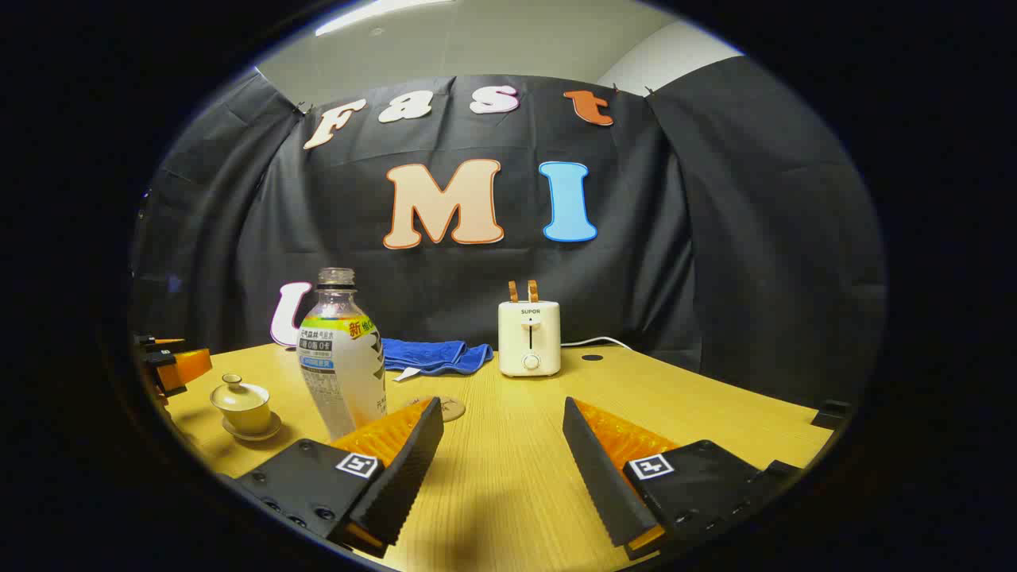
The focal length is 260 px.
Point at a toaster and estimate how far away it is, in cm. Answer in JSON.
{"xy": [530, 338], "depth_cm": 52.2}
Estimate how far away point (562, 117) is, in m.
0.77
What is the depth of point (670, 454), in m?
0.06
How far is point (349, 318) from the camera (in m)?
0.14
